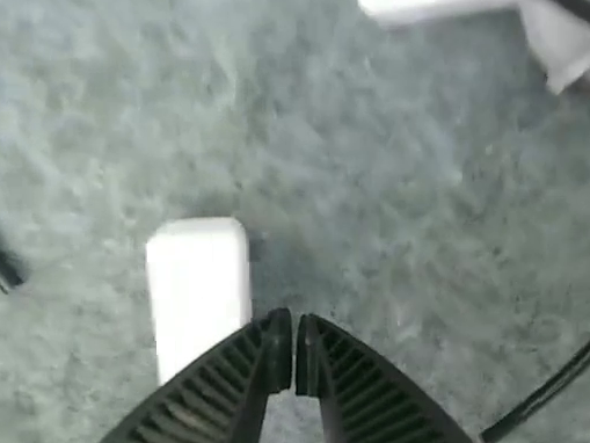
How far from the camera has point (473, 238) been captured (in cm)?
13.7

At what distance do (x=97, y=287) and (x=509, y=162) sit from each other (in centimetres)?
11.5

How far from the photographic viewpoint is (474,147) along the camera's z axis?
0.135 meters

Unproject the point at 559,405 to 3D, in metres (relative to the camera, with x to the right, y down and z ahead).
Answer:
(0.074, 0.052, 0.140)

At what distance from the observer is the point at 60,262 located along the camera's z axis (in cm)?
14.5

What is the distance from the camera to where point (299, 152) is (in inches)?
5.43

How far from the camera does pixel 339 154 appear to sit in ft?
0.450

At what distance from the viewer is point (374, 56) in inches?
5.29

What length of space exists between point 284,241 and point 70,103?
0.213 ft

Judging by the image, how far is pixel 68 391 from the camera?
149 mm

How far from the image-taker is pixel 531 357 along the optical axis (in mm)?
139

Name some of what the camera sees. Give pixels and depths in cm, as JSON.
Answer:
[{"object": "white rectangular block", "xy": [197, 291], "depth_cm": 12.9}, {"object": "pronged plug", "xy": [584, 52], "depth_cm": 11.9}]

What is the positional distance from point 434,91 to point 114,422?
12.6 cm

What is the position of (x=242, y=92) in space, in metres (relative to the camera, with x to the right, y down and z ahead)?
(-0.013, -0.033, 0.137)

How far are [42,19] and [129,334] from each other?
0.084 m
